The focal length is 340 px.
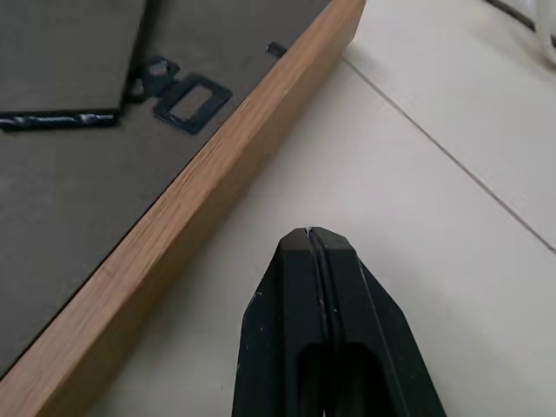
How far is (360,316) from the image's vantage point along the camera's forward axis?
61 mm

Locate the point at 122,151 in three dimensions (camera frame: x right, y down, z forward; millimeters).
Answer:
(-43, -16, 96)

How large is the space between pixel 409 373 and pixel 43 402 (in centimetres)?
6.4

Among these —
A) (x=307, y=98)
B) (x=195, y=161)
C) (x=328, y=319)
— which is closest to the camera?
(x=328, y=319)

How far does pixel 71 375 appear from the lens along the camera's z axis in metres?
0.064

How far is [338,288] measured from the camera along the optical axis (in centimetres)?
6.6

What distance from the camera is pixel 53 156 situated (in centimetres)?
9.2

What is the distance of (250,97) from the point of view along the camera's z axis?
0.358ft

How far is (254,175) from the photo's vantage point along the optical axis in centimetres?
11.7

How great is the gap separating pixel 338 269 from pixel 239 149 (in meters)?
0.046

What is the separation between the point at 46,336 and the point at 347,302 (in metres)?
0.058

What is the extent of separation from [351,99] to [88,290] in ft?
0.435

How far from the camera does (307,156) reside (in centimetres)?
13.5

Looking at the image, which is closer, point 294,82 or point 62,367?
point 62,367

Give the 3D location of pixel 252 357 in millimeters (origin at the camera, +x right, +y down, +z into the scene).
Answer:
(-4, 25, 58)

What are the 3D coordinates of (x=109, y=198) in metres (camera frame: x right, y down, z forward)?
(-0.042, -0.002, 0.087)

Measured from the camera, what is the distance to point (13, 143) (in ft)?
0.310

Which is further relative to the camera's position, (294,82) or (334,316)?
(294,82)

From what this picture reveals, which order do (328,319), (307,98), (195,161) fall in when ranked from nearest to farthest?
(328,319) < (195,161) < (307,98)

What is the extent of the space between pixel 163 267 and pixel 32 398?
0.109 ft

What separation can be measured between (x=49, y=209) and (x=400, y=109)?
14.3cm

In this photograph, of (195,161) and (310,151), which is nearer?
(195,161)

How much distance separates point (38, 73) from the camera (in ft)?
0.343
